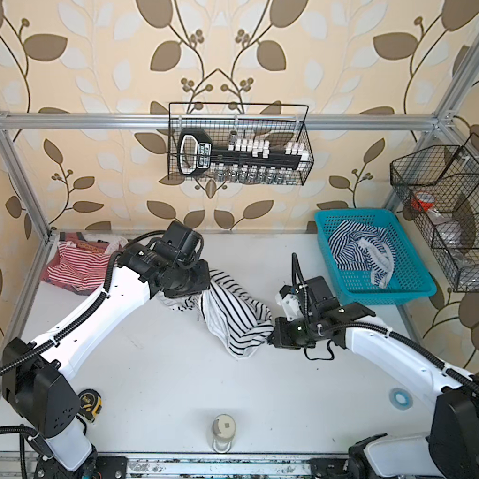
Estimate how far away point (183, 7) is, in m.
0.756
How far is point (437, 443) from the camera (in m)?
0.458
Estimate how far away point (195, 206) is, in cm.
118.1
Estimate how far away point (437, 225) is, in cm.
71.6
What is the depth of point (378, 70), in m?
0.840
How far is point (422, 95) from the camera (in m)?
0.895
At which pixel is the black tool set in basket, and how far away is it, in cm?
(235, 158), 85.1 cm
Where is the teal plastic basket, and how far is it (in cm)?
(373, 259), 109.4 cm
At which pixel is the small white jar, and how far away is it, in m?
(224, 426), 0.722 m
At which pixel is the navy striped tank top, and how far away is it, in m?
(354, 246), 1.138 m
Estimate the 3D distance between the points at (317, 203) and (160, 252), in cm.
75.8
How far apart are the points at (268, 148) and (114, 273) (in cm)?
52.3
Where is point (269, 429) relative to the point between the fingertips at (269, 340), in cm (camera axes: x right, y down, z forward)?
-1.3, 20.1, -4.5
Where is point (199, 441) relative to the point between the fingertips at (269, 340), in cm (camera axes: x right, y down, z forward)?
-18.0, 22.3, -6.0
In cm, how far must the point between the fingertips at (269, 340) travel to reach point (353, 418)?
31.6
